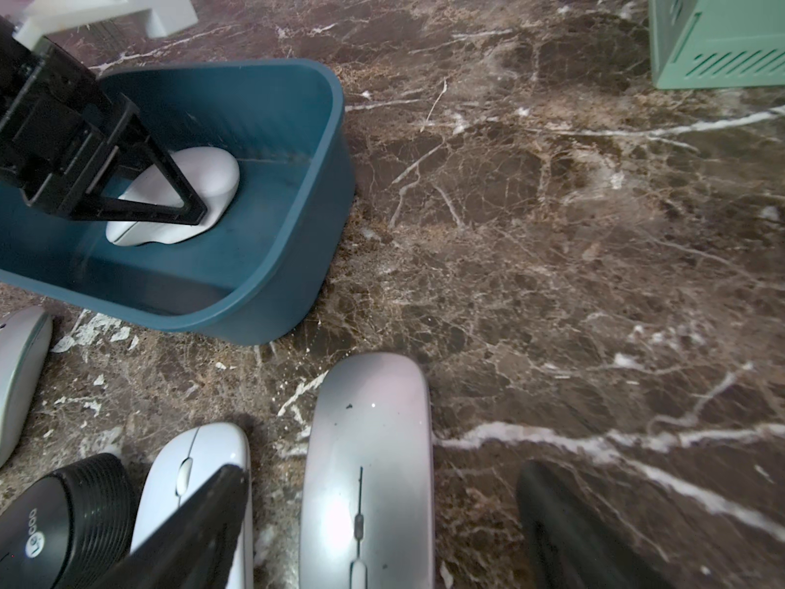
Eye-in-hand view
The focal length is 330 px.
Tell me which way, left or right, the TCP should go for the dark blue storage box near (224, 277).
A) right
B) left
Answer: B
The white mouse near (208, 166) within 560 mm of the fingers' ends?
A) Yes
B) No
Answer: A
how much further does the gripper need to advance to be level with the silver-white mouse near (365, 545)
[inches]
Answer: 0.5 in
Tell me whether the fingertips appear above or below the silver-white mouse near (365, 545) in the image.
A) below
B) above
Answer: B
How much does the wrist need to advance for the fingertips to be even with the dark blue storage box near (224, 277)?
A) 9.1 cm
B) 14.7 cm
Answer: B
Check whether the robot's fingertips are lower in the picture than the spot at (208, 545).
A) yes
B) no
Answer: B
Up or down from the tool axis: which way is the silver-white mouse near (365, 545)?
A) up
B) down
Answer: B
